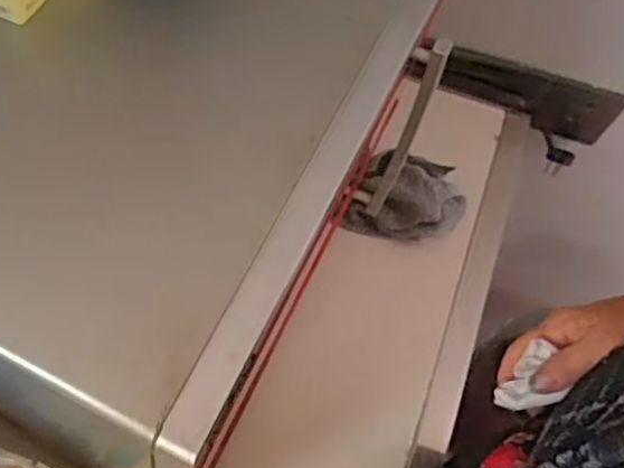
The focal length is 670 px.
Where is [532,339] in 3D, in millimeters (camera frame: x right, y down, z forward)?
(149, 76, 523)

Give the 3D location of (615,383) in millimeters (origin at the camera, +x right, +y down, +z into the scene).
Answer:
(131, 68, 341)

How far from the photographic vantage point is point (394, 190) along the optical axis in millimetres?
751

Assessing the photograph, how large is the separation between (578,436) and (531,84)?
687mm

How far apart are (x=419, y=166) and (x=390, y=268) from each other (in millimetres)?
121

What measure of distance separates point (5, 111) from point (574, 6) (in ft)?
2.638

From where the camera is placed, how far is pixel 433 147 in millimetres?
871

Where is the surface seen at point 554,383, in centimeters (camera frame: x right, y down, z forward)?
(15.3, 10.0, 49.1)

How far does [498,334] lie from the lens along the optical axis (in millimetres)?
1125

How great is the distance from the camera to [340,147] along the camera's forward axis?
473 millimetres

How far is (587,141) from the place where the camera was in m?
0.977

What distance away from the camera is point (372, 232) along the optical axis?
76.3 cm

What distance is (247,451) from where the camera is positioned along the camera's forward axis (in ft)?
2.115

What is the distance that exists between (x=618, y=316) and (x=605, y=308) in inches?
0.54

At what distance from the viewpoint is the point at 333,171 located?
0.463 m

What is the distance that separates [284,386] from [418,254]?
0.209m

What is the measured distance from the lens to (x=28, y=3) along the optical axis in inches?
18.44
